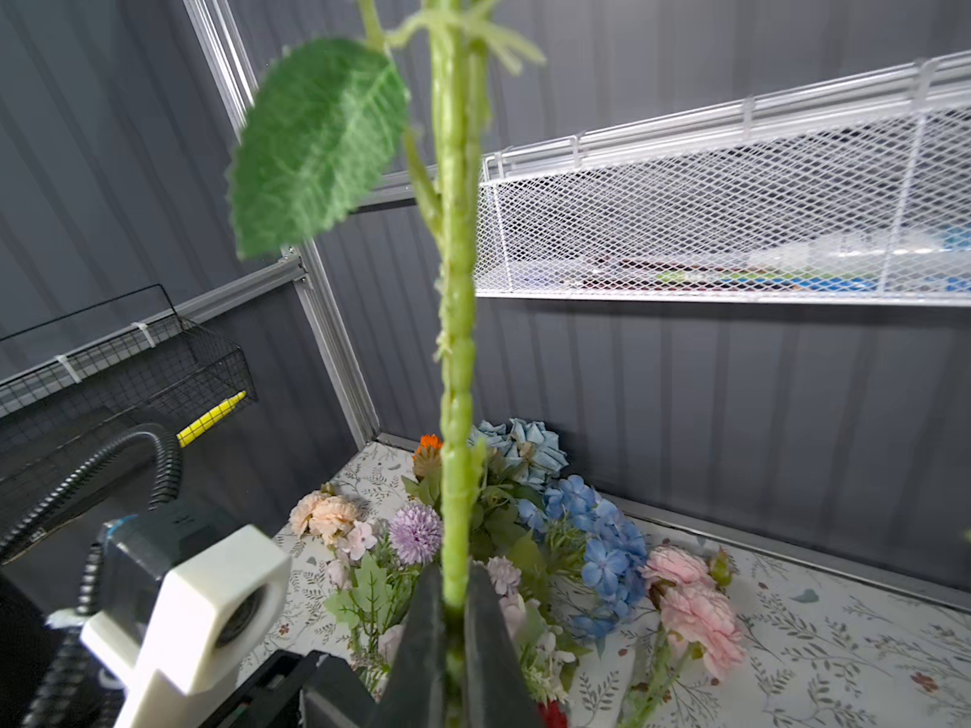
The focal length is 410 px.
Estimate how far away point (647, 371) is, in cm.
51.3
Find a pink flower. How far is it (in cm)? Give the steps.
Position in the image: (699, 619)
Edge pixels: (673, 644), (735, 615)
Size in pixels = √((735 − 673)² + (644 − 615)²) = 68 px
True size ≈ 6.4 cm
Distance = focal length × true size / size in pixels = 410 × 6.4 / 68 = 38.6 cm
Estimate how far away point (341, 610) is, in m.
0.530
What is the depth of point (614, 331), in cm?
51.3
